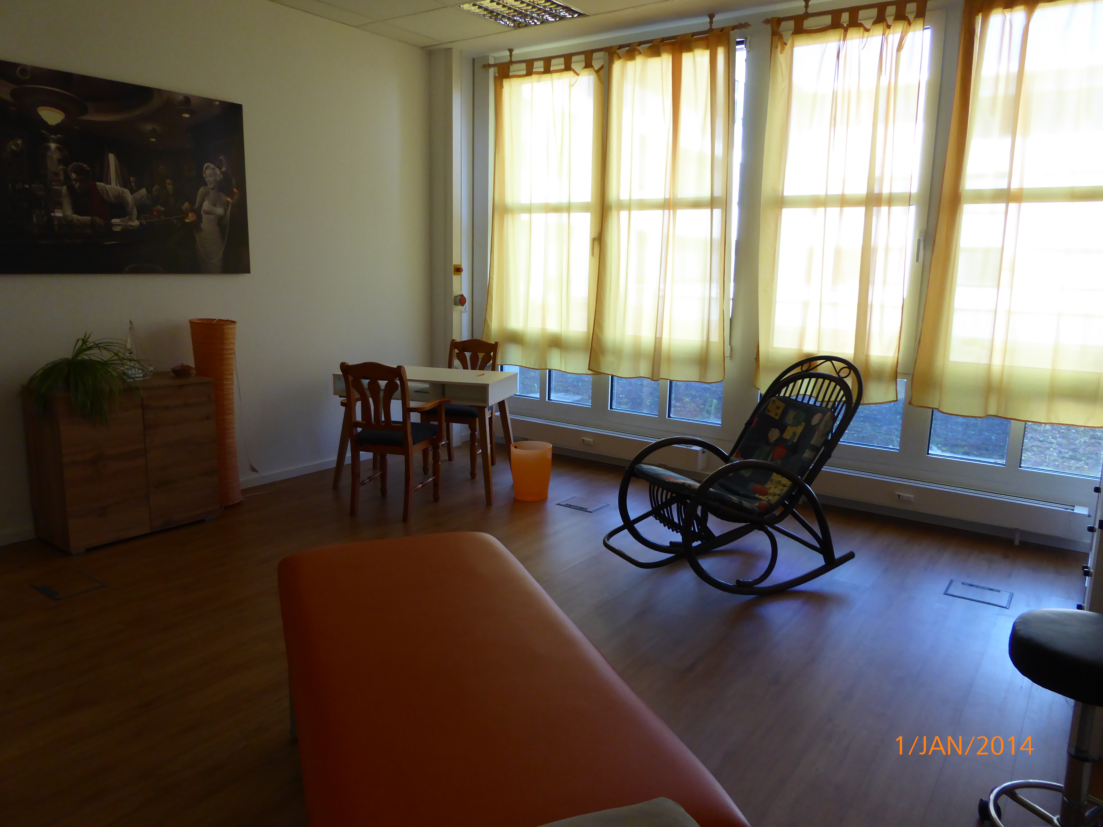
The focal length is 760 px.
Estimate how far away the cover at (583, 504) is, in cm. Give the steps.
Opposite edges: (558, 502), (608, 505)
Physical size ≈ 32.7 cm
Size in the image = √((608 − 558)² + (505 − 502)²) = 50 px
Depth = focal length × physical size / size in the image = 760 × 32.7 / 50 = 497.0 cm
